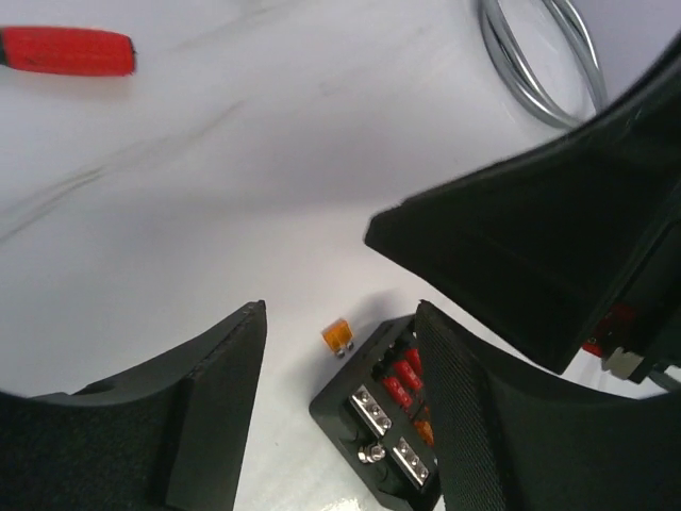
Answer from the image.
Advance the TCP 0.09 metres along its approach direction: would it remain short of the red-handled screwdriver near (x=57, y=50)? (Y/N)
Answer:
Y
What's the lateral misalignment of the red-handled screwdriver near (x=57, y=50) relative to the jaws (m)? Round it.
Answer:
0.13 metres to the left
